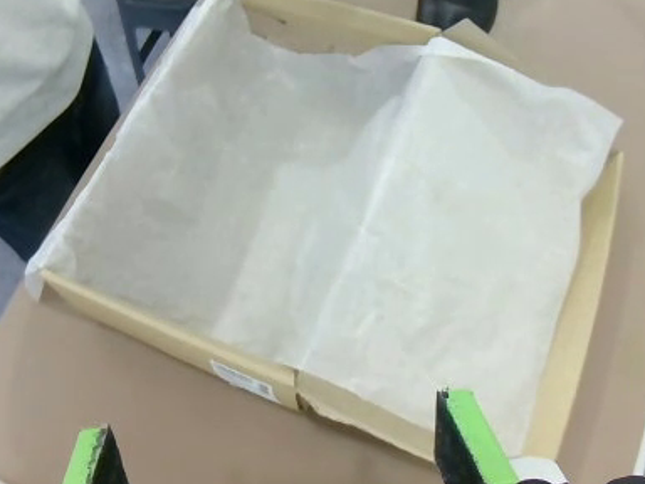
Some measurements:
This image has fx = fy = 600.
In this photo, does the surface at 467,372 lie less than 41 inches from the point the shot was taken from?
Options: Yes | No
Yes
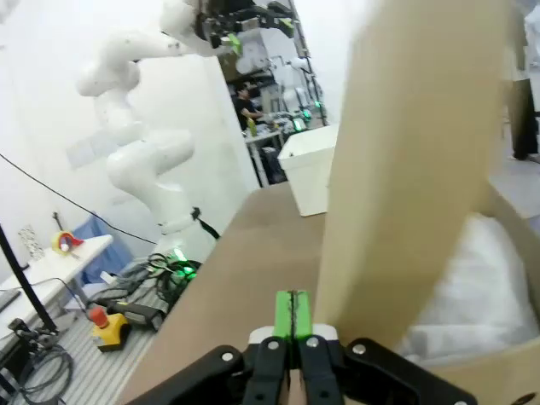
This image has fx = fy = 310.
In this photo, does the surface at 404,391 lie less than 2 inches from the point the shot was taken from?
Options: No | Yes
No
